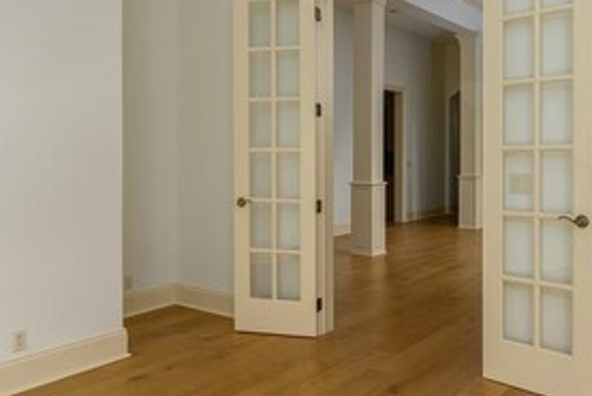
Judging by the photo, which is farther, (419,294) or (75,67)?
(419,294)

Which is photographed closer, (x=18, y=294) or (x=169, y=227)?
(x=18, y=294)

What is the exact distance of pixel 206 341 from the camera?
4.02 metres

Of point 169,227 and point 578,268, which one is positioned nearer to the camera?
point 578,268

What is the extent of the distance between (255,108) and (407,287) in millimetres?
2433

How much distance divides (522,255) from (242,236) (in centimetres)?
198

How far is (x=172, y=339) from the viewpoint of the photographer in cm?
408

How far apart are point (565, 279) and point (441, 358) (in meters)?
1.00

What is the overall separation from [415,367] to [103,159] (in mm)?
2324

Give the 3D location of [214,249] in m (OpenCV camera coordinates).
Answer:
(-0.64, 0.40, 4.69)

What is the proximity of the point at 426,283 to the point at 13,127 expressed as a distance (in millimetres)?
3948

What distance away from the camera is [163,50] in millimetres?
4747

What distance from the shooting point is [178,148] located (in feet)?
16.0

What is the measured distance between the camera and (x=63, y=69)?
3379 mm

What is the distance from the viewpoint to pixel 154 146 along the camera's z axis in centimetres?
476

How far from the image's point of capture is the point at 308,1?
3841 mm

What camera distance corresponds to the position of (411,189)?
36.6 ft

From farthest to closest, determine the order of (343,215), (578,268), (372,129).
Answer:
1. (343,215)
2. (372,129)
3. (578,268)

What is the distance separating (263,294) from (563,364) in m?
2.11

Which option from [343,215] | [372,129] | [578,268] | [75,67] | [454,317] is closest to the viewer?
[578,268]

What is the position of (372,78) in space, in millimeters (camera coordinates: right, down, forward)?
(1065, -1641, 7463)

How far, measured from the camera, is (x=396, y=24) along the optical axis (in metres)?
10.1

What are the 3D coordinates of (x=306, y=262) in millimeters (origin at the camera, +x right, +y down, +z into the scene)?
(91, 436, 4015)
